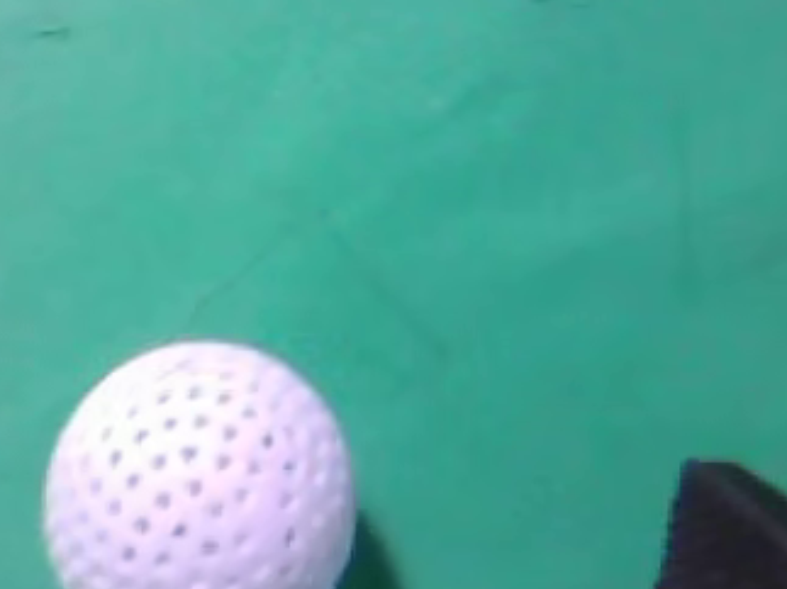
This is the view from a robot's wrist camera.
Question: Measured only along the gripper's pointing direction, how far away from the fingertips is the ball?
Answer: Something like 0.018 m.

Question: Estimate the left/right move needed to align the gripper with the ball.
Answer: 0.005 m to the left, more or less.

